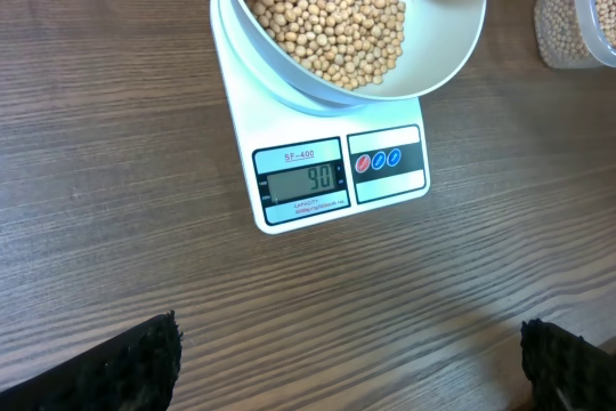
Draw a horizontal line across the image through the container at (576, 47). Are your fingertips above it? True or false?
False.
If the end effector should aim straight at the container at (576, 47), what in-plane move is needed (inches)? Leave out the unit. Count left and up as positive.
[-8, +2]
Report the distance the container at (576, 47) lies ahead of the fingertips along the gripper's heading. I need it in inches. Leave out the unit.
12
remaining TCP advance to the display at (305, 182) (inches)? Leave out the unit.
7
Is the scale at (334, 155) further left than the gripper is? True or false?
True.
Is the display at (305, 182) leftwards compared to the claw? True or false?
True.
